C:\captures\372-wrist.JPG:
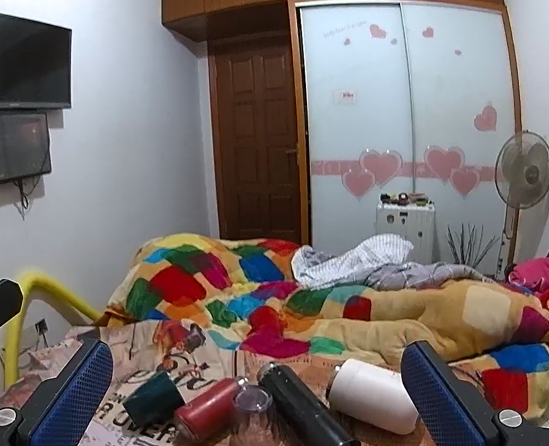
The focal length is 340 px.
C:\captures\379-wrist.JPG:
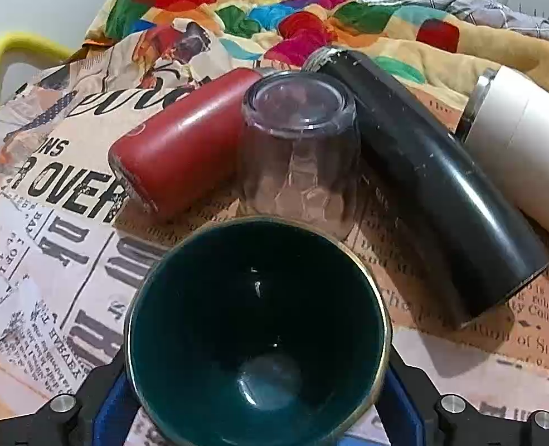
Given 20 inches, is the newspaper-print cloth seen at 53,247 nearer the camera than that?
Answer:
Yes.
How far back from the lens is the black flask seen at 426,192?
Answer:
It's about 6.2 inches away.
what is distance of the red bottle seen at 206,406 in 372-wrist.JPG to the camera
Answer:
Close to 16.8 inches.
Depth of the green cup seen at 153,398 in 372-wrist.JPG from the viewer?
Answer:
Estimated at 17.7 inches.
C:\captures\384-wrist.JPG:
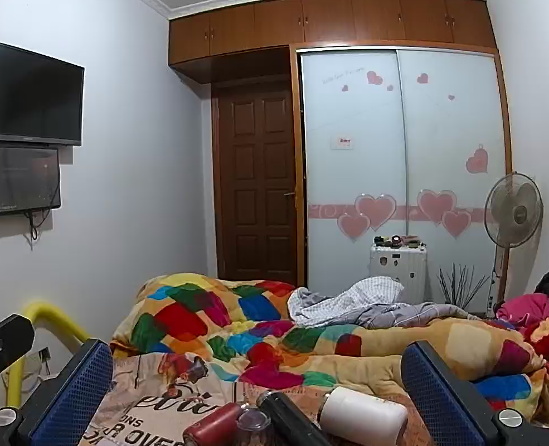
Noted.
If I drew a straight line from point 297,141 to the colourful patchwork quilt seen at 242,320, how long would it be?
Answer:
Estimated: 58.9 inches.
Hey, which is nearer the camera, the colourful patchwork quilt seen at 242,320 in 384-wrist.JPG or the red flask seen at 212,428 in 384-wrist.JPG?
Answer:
That would be the red flask.
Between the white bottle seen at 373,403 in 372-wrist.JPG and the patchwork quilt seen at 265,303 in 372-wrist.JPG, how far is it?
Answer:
Around 24.1 inches.
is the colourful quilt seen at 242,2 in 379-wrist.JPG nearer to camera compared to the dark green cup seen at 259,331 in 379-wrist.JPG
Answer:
No.
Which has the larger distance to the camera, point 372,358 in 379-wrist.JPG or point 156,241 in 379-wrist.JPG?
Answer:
Point 156,241 in 379-wrist.JPG lies farther out.
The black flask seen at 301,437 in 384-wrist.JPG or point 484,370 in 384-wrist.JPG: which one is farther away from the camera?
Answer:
Point 484,370 in 384-wrist.JPG is more distant.
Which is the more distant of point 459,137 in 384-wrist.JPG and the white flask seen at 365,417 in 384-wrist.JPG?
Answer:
Point 459,137 in 384-wrist.JPG is deeper.
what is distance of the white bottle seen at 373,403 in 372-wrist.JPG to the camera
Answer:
Close to 16.0 inches.
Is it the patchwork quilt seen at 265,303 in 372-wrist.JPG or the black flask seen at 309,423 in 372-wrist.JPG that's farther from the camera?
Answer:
The patchwork quilt is further away.
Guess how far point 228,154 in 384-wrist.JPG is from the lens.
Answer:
The depth is 123.8 inches.
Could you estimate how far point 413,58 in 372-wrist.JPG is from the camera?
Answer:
Point 413,58 in 372-wrist.JPG sits about 77.6 inches away.
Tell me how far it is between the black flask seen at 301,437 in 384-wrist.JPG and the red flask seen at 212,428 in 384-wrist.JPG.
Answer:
Around 5.6 inches, point to point.
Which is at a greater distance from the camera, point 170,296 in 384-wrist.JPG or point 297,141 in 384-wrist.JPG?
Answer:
Looks like point 297,141 in 384-wrist.JPG.
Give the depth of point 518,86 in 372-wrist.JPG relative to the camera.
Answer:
Maybe 69.8 inches.
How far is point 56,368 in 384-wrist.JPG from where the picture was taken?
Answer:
Roughly 53.9 inches from the viewpoint.
